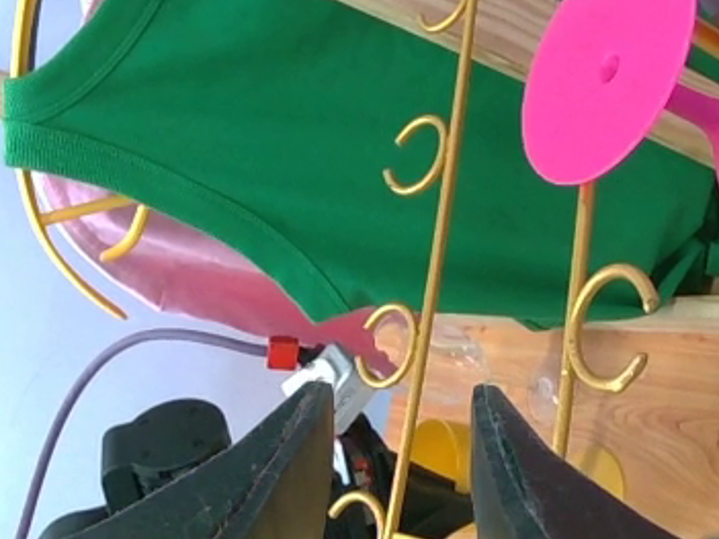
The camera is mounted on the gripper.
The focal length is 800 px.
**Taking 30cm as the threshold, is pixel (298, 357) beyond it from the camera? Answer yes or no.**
yes

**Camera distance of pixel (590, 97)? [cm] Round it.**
24cm

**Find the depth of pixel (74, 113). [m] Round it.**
0.42m

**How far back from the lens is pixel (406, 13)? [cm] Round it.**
40cm

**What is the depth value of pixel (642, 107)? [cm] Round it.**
21cm

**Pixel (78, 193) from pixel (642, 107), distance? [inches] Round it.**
13in

